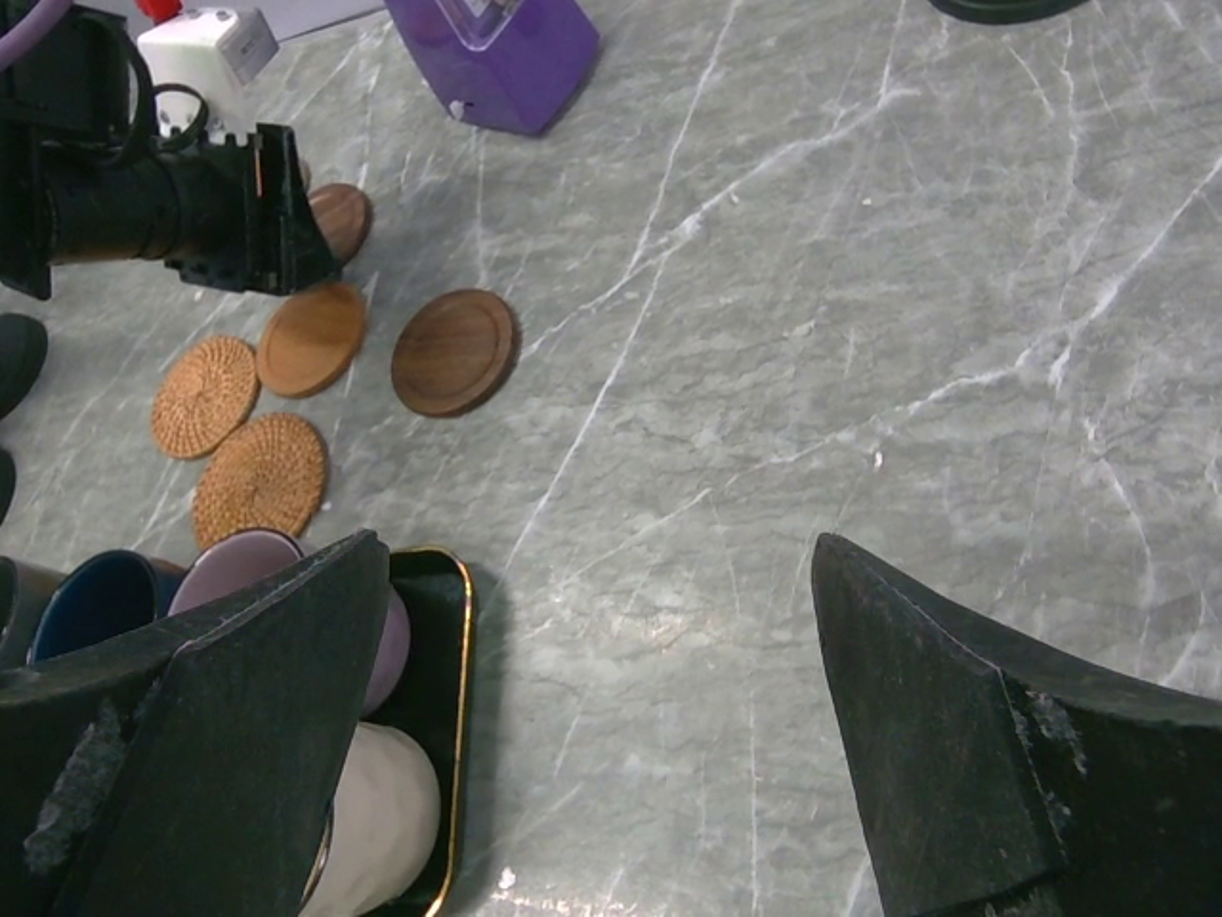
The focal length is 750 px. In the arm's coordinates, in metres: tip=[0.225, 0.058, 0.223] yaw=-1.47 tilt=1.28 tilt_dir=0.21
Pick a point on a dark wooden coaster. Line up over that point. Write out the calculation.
Dark wooden coaster: at (455, 352)
Spot straight below the gripper: (797, 666)
Error right in the picture ≈ -0.194 m
Error up in the picture ≈ 0.198 m
Picture right, in the arm's axes = (cos(yaw), sin(yaw)) = (cos(-1.47), sin(-1.47)) = (0.101, -0.995)
Picture up, in the arm's axes = (-sin(yaw), cos(yaw)) = (0.995, 0.101)
Move = error right · picture right + error up · picture up = -0.194 · (0.101, -0.995) + 0.198 · (0.995, 0.101) = (0.177, 0.213) m
Target = tip + move = (0.225, 0.058) + (0.177, 0.213) = (0.402, 0.271) m
Distance to move = √(0.177² + 0.213²) = 0.277 m
Lined up already (within 0.02 m)? 0.277 ≥ 0.02, so no
